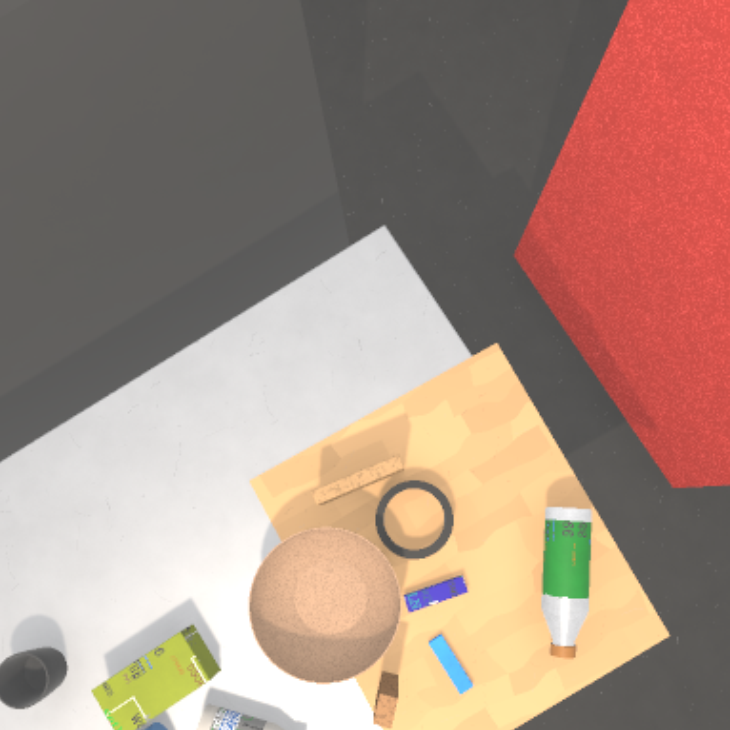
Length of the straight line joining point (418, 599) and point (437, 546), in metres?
0.069
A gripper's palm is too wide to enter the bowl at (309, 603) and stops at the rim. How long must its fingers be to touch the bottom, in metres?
0.066
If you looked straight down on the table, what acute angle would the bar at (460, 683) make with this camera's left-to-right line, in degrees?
58
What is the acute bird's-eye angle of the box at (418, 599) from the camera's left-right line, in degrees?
18
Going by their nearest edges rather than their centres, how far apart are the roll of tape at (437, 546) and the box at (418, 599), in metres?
0.036
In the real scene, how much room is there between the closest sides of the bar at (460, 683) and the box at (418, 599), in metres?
0.038
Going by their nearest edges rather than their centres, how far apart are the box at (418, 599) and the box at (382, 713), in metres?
0.076
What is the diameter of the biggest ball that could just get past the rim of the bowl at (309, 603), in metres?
0.170
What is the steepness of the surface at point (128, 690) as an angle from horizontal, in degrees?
0
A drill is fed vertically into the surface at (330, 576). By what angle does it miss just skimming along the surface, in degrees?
90
